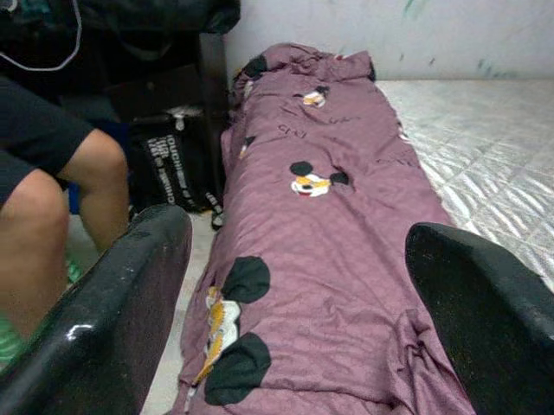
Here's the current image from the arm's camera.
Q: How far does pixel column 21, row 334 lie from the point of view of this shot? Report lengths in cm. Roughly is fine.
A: About 69 centimeters.
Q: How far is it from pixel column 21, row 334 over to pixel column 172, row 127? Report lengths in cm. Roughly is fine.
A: Just about 69 centimeters.
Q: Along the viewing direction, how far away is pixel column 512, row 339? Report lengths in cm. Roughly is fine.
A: Maybe 6 centimeters.
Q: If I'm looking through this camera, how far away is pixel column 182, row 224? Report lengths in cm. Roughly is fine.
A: Looks like 9 centimeters.
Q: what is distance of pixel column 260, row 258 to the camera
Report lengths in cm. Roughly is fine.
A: About 58 centimeters.
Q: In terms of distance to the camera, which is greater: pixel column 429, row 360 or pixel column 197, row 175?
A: Pixel column 197, row 175, I'd say.
